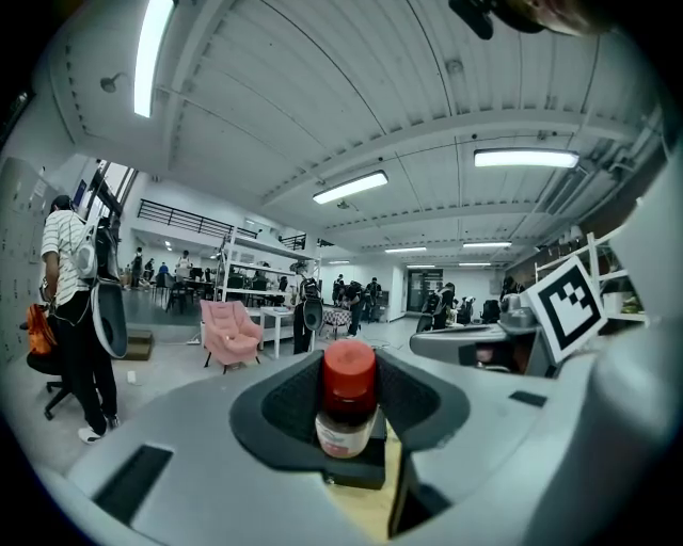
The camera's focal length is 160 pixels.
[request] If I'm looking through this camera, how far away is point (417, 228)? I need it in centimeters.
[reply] 380.9
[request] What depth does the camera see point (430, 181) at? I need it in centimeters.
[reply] 212.2
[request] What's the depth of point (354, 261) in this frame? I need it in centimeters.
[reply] 570.4
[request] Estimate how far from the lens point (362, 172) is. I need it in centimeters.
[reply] 214.2
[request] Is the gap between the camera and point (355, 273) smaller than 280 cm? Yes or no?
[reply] no
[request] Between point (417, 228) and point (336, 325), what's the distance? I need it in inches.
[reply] 122.5
